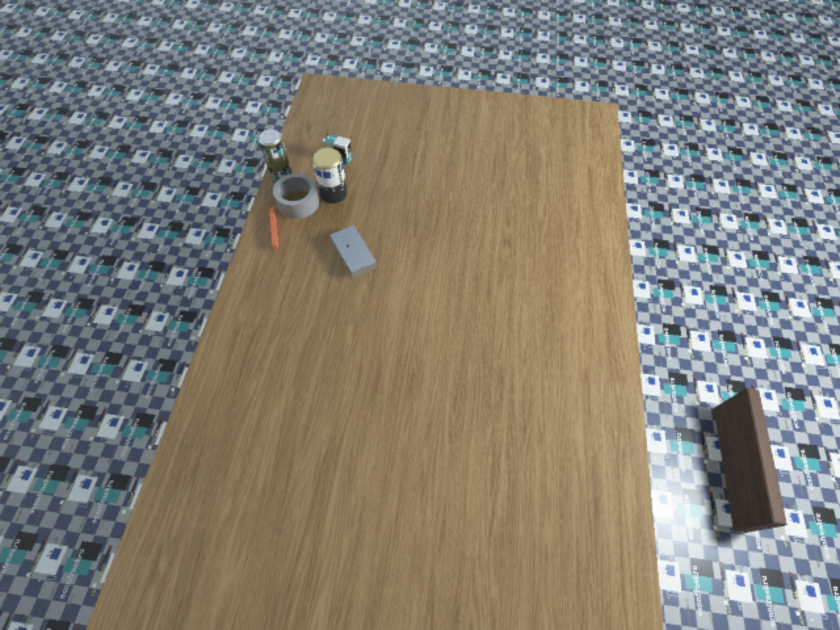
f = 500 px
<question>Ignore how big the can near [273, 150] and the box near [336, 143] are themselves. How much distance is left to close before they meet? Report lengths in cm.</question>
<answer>About 10cm.</answer>
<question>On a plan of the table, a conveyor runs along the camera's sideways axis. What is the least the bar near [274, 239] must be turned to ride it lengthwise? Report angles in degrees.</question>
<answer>About 78 deg.</answer>
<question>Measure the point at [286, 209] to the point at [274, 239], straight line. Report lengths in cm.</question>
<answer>About 8cm.</answer>
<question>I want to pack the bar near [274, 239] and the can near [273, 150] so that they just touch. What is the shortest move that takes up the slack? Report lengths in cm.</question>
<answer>About 8cm.</answer>
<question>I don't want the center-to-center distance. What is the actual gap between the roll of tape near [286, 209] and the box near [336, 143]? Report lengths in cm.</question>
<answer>About 11cm.</answer>
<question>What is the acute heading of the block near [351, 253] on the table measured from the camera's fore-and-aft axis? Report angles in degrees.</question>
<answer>About 30 deg.</answer>
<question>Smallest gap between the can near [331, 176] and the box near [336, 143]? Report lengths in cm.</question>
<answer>About 7cm.</answer>
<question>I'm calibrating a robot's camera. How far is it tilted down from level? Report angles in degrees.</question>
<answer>About 61 deg.</answer>
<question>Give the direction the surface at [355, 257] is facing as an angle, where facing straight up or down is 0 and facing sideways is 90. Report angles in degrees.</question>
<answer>About 0 deg.</answer>
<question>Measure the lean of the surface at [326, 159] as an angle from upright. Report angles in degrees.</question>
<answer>About 89 deg.</answer>
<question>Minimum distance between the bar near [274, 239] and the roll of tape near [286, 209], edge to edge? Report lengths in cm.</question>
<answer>About 1cm.</answer>
